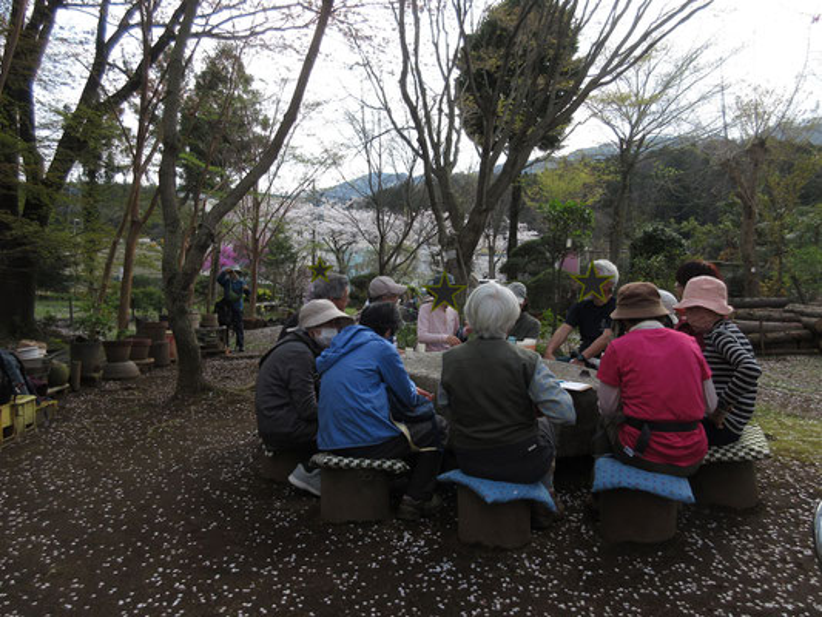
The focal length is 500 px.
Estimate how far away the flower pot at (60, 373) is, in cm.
607.0
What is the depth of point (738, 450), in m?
2.767
